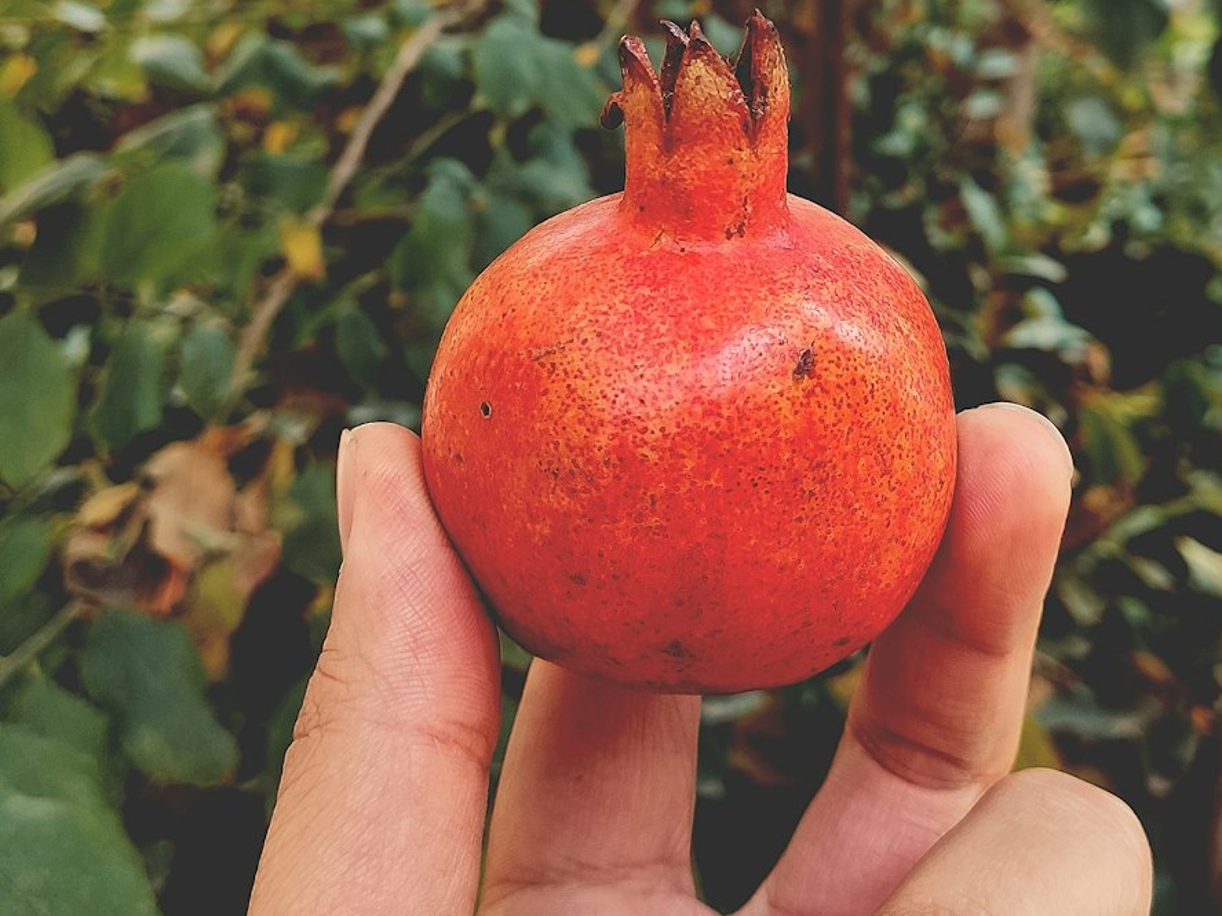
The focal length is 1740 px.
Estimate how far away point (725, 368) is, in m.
0.167
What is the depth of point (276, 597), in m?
0.236
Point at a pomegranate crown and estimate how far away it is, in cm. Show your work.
Pixel: (707, 128)
Edge pixels: (697, 21), (714, 237)
Apparent size = √((714 - 697)² + (237 - 21)²) = 217 px
Physical size ≈ 2.3 cm
Distance = focal length · physical size / apparent size = 1740 · 2.3 / 217 = 18.4 cm
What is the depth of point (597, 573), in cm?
16.8
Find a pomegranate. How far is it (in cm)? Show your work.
Pixel: (692, 405)
Edge pixels: (682, 690), (697, 29)
Apparent size = √((697 - 682)² + (690 - 29)²) = 661 px
Physical size ≈ 6.6 cm
Distance = focal length · physical size / apparent size = 1740 · 6.6 / 661 = 17.4 cm
